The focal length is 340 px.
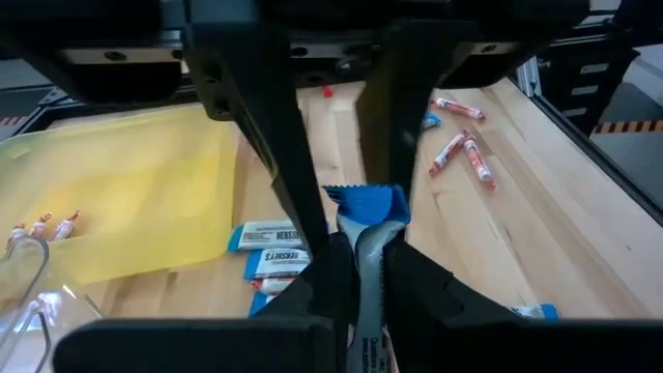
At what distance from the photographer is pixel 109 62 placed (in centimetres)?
11.1

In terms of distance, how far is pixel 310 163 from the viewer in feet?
0.346

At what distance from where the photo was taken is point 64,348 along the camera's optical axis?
0.036 metres

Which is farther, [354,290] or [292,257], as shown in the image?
[292,257]

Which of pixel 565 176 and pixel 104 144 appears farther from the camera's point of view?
pixel 104 144

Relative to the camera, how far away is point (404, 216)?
0.098m

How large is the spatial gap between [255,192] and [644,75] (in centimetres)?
274.2

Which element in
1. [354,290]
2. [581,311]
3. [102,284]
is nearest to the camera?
[354,290]

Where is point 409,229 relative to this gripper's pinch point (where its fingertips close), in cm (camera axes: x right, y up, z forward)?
(6.2, -1.9, 21.1)

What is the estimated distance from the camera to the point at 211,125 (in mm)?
417

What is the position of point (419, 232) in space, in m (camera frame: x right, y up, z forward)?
(0.080, -0.041, 0.317)

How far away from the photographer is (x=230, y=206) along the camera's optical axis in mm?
351

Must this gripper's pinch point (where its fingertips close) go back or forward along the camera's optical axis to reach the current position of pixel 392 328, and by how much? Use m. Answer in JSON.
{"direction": "back", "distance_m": 0.021}

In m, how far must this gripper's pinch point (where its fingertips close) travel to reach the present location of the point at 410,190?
0.025

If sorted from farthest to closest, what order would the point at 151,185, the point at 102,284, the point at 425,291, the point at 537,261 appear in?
1. the point at 151,185
2. the point at 102,284
3. the point at 537,261
4. the point at 425,291

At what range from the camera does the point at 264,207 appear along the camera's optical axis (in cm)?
35.7

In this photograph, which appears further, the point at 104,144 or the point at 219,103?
the point at 104,144

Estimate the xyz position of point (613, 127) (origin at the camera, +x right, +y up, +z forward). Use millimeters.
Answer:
(1461, 322, 1734)

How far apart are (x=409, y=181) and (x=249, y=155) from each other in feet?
1.117

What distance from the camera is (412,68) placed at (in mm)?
108

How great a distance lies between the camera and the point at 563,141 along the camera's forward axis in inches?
15.45

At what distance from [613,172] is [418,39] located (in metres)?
0.364

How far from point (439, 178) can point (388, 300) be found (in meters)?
0.295

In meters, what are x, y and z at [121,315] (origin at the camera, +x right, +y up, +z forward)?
(-0.180, -0.107, 0.282)

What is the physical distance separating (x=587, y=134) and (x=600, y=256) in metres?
0.483

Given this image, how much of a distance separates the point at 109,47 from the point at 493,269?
11.55 inches

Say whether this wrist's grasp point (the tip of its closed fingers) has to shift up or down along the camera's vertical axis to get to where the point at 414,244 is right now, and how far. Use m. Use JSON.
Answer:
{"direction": "down", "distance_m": 0.031}
